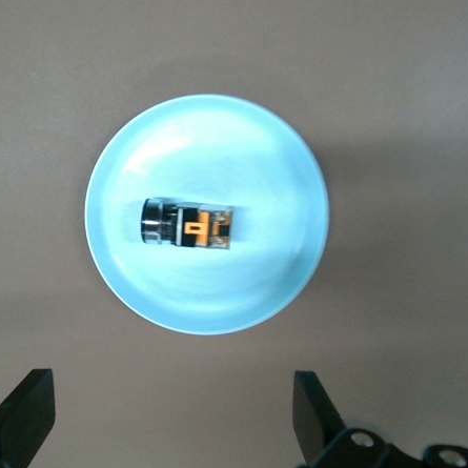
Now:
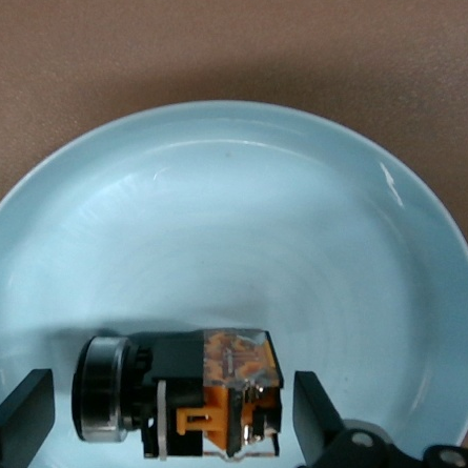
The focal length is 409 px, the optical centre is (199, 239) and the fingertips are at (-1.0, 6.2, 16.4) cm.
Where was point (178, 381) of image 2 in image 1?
[187, 209]
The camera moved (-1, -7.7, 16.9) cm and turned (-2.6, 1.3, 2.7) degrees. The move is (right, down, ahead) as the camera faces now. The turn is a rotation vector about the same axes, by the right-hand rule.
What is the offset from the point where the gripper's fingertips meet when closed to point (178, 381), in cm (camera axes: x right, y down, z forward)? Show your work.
In image 1: (187, 209)
Lens distortion: small
Without the rotation = (187, 209) rotated by (2.6, -1.3, -2.7) degrees = (176, 191)
Shift in y = 191 - 381 = -190 px
Pixels from centre = 191 - 239 = -48 px
Depth = (focal length * move down - pixels from centre * move ahead) / shift = (409 * (-7.7) - (-48) * 16.9) / (-190) = (-3149.3 - (-811.2)) / (-190) = -2338.1 / (-190) = 12.3 cm
Right of the camera = (x - centre x) * depth / focal length = (178 - 199) * 12.3 / 409 = -0.6 cm
Down from the camera = (y - centre y) * depth / focal length = (381 - 239) * 12.3 / 409 = 4.3 cm
From the fingertips = (right, down, depth) - fingertips = (-0.6, 4.3, 12.3) - (-1.0, 6.2, 16.4) = (0.4, -1.9, -4.1) cm
Would the fingertips close on that exact spot? no
